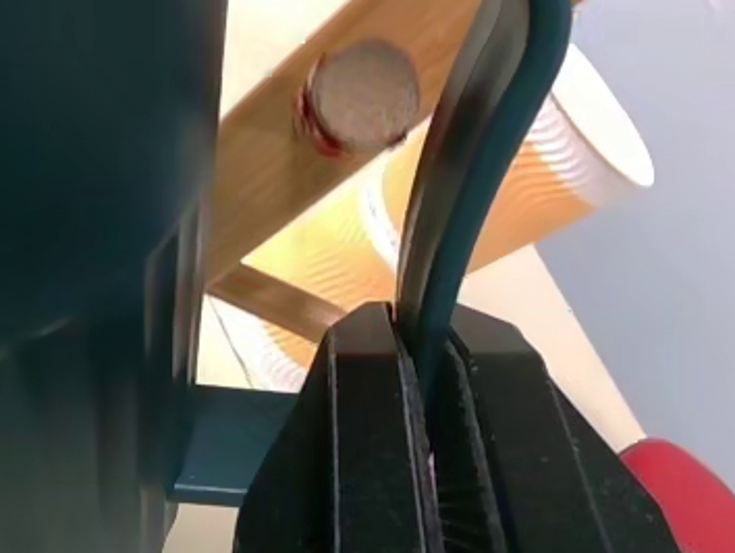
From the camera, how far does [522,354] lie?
0.080 m

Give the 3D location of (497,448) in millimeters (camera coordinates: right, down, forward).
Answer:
(11, 14, 70)

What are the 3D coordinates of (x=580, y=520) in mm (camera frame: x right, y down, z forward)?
(16, 19, 65)

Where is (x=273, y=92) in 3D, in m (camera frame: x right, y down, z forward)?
(-0.015, -0.029, 0.129)

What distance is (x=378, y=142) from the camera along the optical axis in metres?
0.129

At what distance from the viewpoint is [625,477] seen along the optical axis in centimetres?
6.9

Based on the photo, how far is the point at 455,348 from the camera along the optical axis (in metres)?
0.083

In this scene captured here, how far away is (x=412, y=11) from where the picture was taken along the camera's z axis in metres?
0.120

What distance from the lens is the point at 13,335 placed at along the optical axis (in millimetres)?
65

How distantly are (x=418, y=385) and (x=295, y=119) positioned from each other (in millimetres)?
65

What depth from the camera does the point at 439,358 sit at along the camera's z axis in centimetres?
8.4

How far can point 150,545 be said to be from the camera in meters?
0.104

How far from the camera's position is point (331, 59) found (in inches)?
4.87
